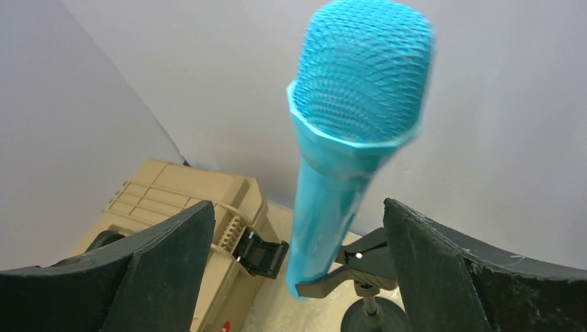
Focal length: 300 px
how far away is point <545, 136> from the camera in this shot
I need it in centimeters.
27.9 centimeters.
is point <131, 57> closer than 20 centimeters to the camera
No.
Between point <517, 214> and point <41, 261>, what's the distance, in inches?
31.9 inches.
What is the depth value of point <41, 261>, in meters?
0.576 meters.
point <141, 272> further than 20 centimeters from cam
No.
